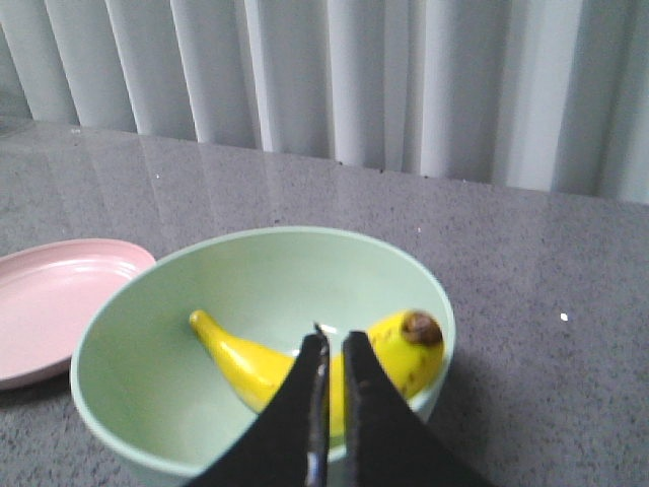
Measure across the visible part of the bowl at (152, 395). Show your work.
Physical span ≈ 19.0 cm
Opposite edges: (72, 395), (446, 294)
Span in pixels = √((446 - 72)² + (395 - 294)²) = 387 px
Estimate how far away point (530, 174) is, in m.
0.611
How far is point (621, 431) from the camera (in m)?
0.303
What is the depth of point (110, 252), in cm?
49.2
